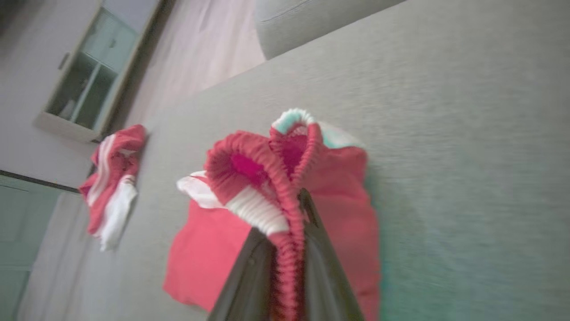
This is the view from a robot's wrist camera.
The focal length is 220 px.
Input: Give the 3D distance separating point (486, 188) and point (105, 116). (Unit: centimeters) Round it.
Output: 231 centimeters
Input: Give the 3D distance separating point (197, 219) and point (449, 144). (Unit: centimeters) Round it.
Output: 25 centimeters
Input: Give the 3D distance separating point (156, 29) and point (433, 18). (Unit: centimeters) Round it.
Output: 300 centimeters
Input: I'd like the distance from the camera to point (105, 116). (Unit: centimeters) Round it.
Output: 174 centimeters
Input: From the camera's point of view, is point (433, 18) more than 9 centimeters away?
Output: yes
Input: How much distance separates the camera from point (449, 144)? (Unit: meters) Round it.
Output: 0.15 meters
